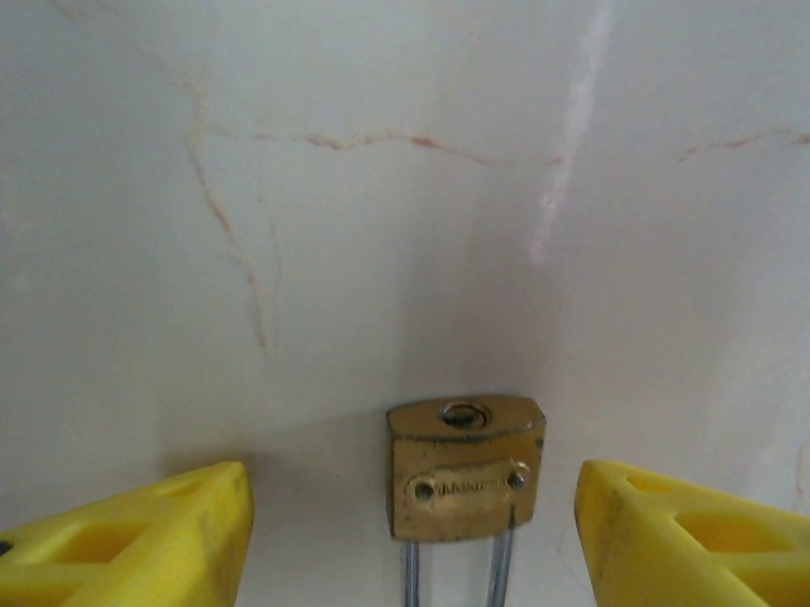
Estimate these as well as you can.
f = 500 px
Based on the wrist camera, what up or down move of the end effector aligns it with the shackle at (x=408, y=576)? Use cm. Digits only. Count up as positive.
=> -3.3
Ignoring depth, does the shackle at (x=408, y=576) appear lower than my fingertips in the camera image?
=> yes
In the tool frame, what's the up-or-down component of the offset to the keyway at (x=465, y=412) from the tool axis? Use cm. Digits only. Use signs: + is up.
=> +1.1
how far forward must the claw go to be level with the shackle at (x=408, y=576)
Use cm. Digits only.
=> 0.5
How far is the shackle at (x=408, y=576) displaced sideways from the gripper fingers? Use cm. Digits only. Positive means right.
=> -0.1
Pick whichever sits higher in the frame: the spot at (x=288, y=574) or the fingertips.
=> the fingertips
